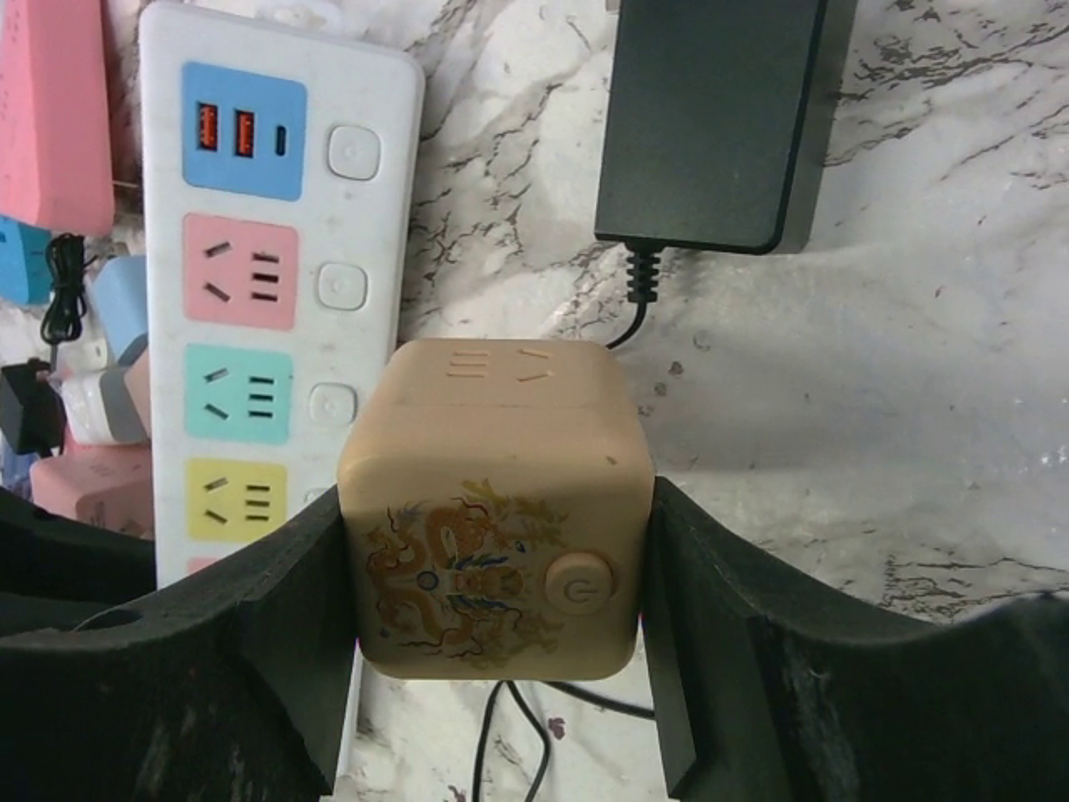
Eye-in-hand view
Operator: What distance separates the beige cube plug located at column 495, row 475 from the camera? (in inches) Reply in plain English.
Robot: The beige cube plug located at column 495, row 475 is at a depth of 4.2 inches.
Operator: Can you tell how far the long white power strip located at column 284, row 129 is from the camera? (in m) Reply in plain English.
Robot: In this image, the depth of the long white power strip located at column 284, row 129 is roughly 0.193 meters.
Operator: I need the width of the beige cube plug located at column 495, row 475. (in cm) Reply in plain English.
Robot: The width of the beige cube plug located at column 495, row 475 is 5.2 centimeters.
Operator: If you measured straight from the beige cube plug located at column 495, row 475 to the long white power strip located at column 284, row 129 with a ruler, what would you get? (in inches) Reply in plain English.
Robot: From the beige cube plug located at column 495, row 475 to the long white power strip located at column 284, row 129 it is 5.7 inches.
